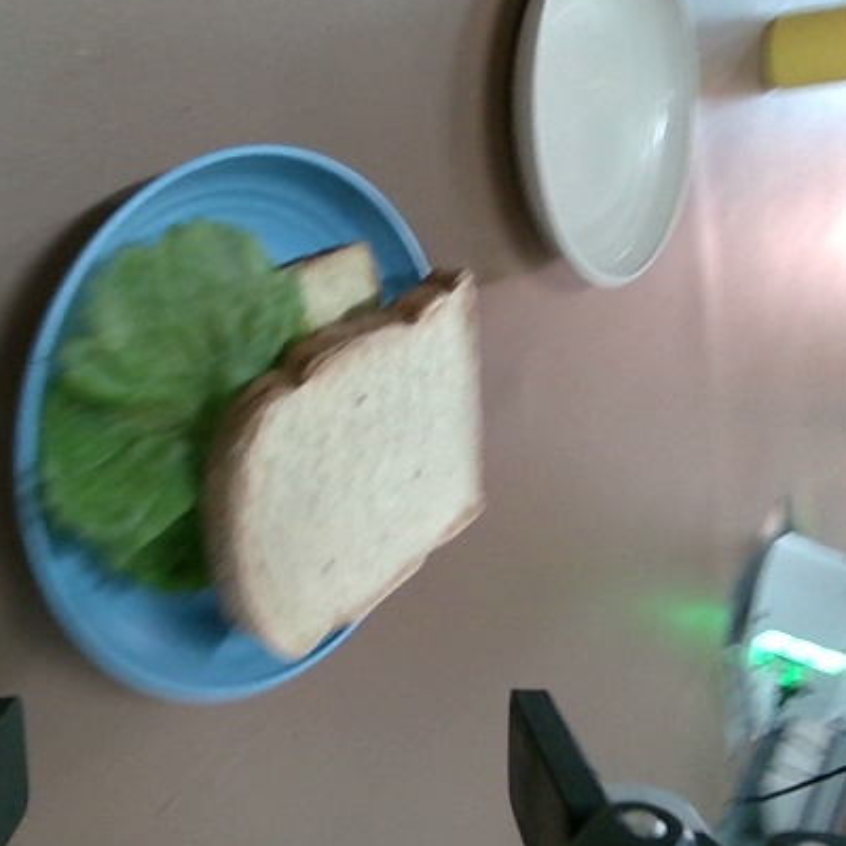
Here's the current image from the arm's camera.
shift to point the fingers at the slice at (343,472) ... 0.7 inches to the right, then 1.0 inches up
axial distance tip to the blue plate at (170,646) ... 5.2 inches
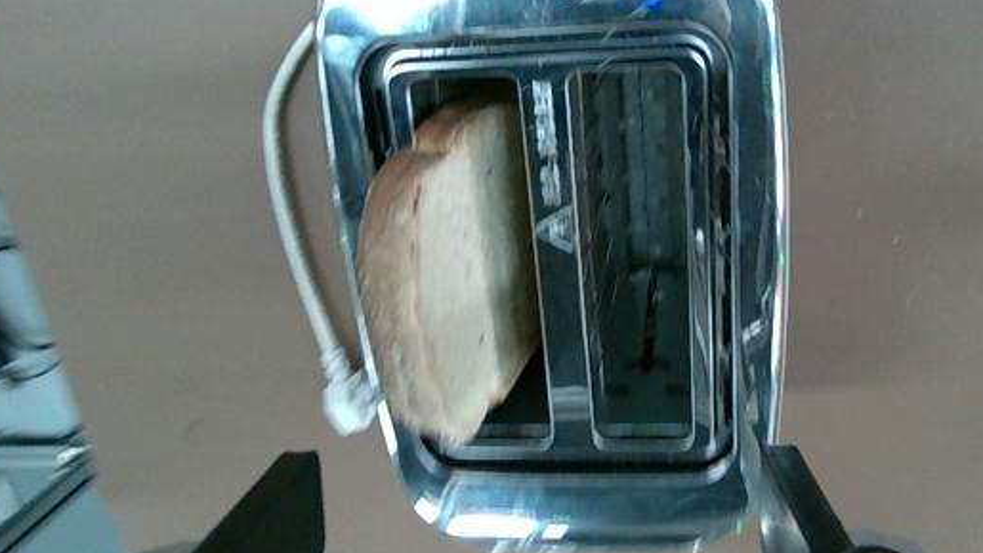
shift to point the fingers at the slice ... 1.4 inches to the left, then 1.5 inches up
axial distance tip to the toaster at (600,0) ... 2.7 inches
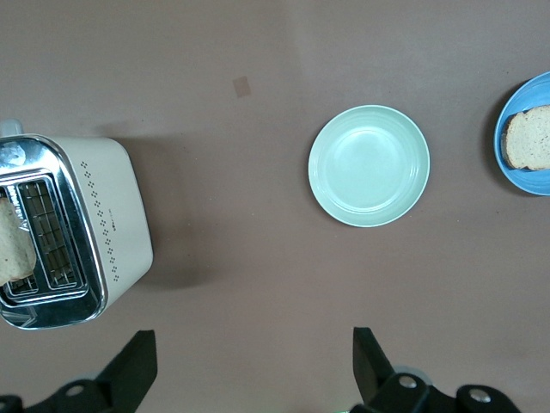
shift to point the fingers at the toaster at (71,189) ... 9.5 inches to the left, then 2.6 inches up
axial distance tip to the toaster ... 9.6 inches
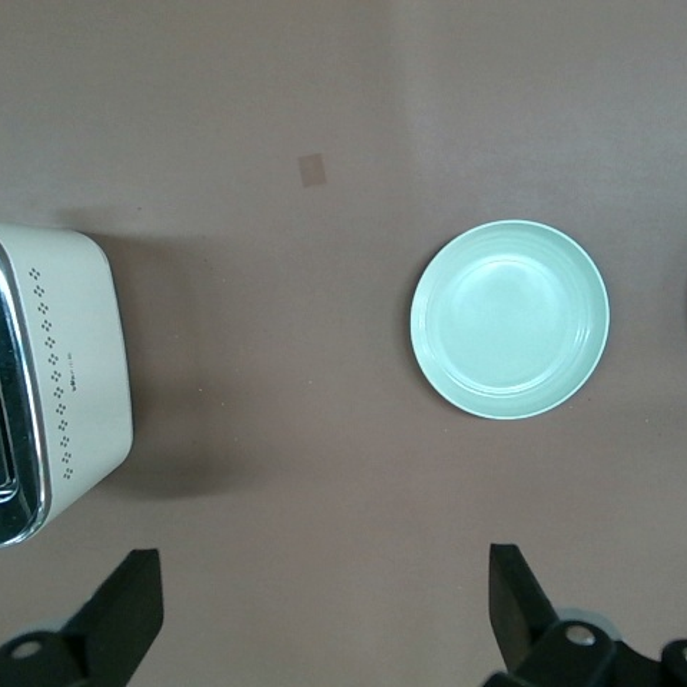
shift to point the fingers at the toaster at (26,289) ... 9.4 inches to the left, then 3.3 inches up
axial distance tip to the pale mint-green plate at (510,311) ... 16.3 inches
